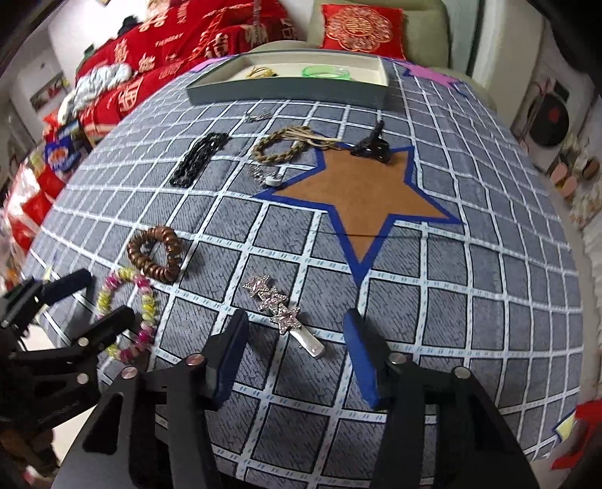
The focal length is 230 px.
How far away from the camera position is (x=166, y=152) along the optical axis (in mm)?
222

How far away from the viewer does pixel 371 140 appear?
0.582ft

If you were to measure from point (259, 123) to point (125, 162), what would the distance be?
19.1 centimetres

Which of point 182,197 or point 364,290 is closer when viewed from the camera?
point 364,290

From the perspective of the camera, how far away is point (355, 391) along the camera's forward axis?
108 mm

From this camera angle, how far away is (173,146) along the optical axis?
0.226 meters

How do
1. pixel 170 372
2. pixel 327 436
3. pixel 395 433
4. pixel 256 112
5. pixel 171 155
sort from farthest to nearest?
pixel 256 112 > pixel 171 155 > pixel 327 436 > pixel 170 372 > pixel 395 433

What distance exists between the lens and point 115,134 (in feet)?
0.958

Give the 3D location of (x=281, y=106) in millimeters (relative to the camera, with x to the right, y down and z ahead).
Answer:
(-16, -187, 245)

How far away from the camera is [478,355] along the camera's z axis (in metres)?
0.105

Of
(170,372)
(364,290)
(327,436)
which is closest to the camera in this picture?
(170,372)

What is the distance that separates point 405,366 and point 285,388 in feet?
0.227

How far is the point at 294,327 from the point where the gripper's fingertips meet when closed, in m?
0.005

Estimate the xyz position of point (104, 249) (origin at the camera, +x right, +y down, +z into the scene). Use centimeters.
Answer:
(-18.1, -0.7, 16.5)

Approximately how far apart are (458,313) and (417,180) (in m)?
0.117

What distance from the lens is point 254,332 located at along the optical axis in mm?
127

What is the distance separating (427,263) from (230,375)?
13.6 cm

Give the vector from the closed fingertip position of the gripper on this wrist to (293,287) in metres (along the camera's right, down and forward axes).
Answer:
(-0.002, -0.018, 0.009)

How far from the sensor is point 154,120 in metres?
0.280

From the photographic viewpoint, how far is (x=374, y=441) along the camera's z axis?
0.302 ft

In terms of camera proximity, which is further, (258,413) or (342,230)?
(342,230)

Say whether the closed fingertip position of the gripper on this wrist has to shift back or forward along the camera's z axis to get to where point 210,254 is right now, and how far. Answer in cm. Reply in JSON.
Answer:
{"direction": "forward", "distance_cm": 2.3}

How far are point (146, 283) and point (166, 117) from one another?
11.65 inches

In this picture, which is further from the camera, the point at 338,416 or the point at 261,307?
the point at 261,307

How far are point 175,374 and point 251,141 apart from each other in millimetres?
215

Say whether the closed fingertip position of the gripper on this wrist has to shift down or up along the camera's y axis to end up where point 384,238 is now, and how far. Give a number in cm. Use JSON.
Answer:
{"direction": "up", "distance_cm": 4.9}

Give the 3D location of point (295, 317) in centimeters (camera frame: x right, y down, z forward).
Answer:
(0.1, 3.4, 12.9)
